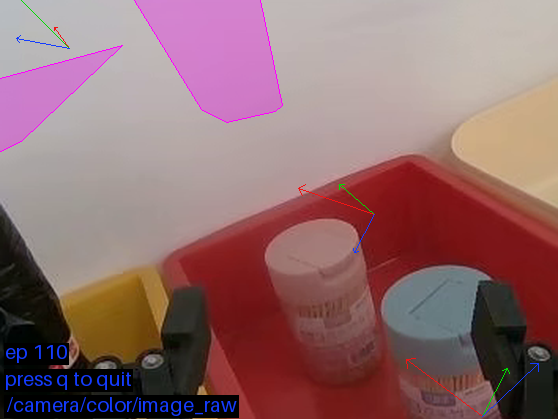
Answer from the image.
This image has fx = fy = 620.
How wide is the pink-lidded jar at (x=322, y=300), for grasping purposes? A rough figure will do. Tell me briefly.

It measures about 5 cm.

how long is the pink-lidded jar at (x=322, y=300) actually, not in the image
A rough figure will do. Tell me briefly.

Approximately 9 cm.

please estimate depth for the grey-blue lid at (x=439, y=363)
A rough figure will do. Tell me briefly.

About 25 cm from the camera.

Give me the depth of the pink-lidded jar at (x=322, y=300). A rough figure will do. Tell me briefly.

That's 31 cm.

